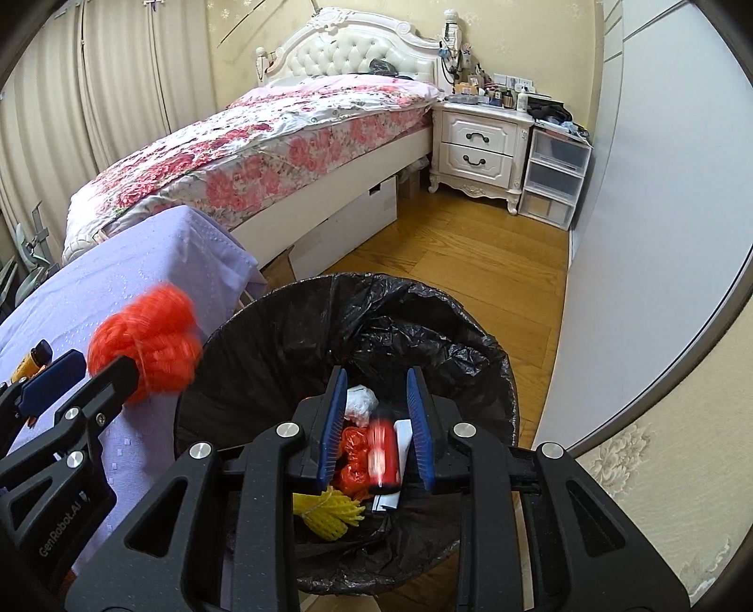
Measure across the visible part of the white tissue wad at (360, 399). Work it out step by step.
Actual span ≈ 3.9 cm
Endpoints: (351, 421), (367, 387)
Span in pixels = √((367 − 351)² + (421 − 387)²) = 38 px
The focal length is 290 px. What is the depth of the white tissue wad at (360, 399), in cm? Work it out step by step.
Depth = focal length × actual span ÷ span in pixels = 290 × 3.9 ÷ 38 = 29.8 cm
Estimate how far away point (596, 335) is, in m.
0.508
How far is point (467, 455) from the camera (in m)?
0.069
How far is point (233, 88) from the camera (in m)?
2.229
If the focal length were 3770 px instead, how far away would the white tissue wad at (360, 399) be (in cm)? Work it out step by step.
Depth = focal length × actual span ÷ span in pixels = 3770 × 3.9 ÷ 38 = 386.9 cm
